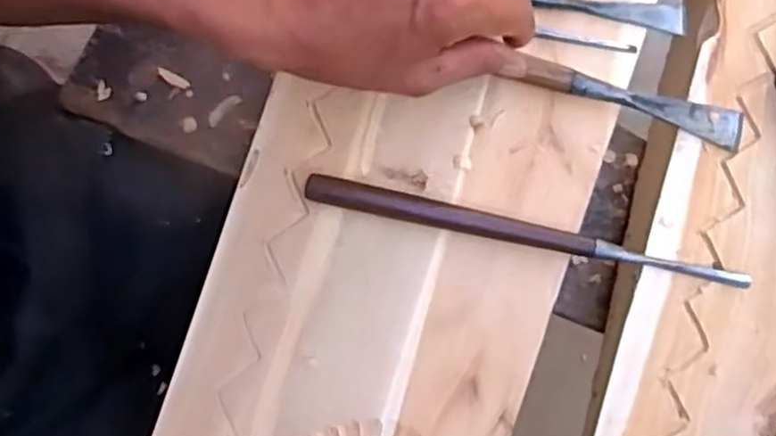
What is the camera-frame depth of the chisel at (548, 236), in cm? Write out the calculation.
Opposite edges: (304, 184), (750, 282)
Physical size parallel to the image plane ≈ 27.0 cm
Apparent size = √((750 - 304)² + (282 - 184)²) = 457 px
Focal length ≈ 710 px
Depth = focal length × physical size / apparent size = 710 × 27.0 / 457 = 41.9 cm
